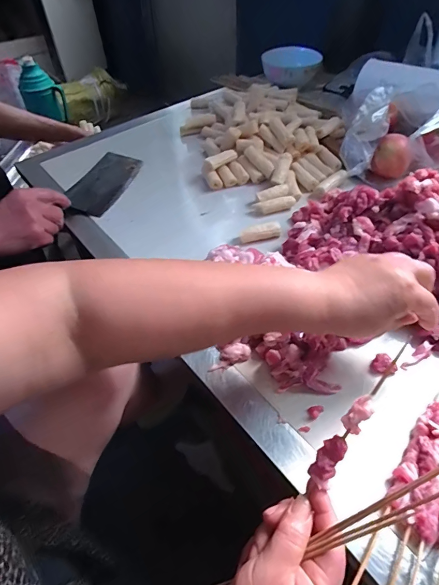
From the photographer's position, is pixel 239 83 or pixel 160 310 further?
pixel 239 83

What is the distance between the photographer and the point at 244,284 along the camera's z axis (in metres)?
0.29

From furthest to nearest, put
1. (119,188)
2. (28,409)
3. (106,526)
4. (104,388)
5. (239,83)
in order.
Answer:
(239,83) → (106,526) → (119,188) → (104,388) → (28,409)

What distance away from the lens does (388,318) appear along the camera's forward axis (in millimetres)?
320

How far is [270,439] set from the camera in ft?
1.15

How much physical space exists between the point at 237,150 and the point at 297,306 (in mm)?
432

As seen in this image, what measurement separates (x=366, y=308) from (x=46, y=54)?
1968 millimetres

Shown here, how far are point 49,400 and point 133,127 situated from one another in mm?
628

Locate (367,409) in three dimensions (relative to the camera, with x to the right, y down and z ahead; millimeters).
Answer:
(111, 87, 274)

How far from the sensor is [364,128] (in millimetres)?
585

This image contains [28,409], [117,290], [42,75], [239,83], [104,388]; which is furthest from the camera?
[42,75]

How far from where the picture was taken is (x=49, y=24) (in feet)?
5.16

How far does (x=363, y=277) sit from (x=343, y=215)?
17.1cm

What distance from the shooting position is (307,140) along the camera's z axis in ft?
2.07

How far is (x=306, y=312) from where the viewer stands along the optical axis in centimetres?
30.2

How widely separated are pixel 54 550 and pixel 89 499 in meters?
0.48

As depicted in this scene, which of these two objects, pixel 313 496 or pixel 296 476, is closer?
pixel 313 496

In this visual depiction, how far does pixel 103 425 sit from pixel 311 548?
227mm

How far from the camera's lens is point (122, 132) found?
2.457ft

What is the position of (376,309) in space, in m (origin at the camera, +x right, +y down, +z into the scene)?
(0.133, 0.014, 0.311)

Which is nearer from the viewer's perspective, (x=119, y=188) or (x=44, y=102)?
(x=119, y=188)

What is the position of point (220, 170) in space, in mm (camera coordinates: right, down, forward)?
(2, -207, 621)

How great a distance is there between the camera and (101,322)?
26.0cm
